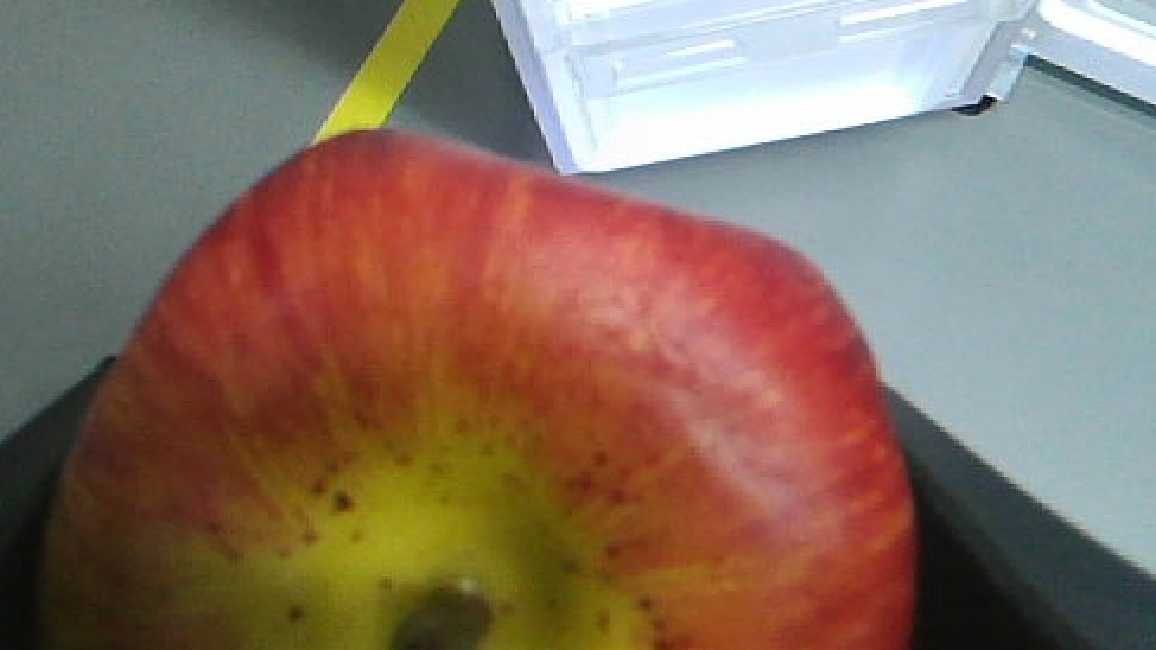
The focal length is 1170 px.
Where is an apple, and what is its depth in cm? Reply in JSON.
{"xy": [497, 428], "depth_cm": 8.6}
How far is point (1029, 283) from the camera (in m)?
1.055
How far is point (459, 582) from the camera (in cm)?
8.5
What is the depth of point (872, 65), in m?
0.868
